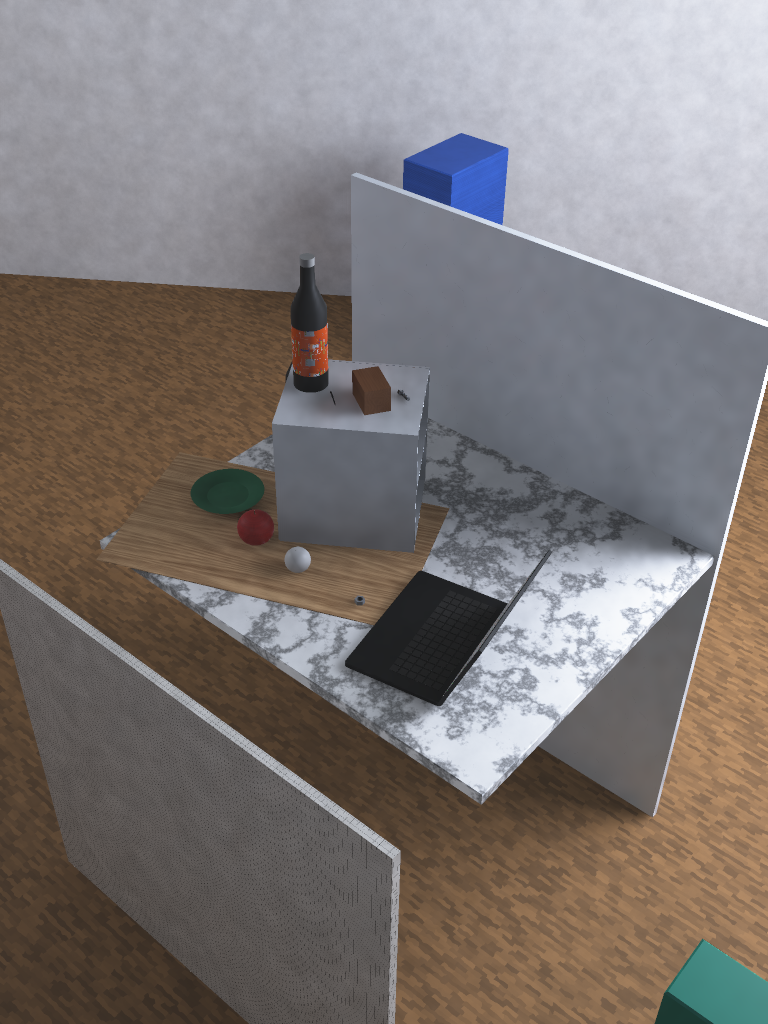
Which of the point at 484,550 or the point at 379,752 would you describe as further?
the point at 379,752

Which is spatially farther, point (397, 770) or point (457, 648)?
point (397, 770)

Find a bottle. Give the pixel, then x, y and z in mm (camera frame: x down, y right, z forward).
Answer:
(309, 332), at (-371, -154, 2422)

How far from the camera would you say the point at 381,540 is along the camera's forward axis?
8.483ft

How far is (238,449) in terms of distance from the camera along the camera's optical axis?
14.732ft

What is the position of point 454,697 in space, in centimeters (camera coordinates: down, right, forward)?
(36.0, 13.7, 227.1)

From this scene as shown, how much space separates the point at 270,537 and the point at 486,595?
1.631 ft

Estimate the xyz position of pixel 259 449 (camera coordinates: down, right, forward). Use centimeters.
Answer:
(-15.5, -30.8, 289.6)

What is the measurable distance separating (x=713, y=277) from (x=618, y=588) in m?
3.067

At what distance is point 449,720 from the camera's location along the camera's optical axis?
2.226 meters

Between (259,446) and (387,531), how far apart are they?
0.507m

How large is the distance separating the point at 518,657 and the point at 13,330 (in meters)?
3.562

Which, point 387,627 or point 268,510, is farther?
point 268,510

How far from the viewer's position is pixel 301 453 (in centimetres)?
246.2

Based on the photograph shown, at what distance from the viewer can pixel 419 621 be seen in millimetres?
2412

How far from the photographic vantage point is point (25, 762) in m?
3.315

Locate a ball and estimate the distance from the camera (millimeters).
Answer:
(297, 559), 2503 millimeters

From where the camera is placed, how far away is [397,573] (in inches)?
100.12

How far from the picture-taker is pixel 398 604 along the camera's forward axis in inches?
96.47
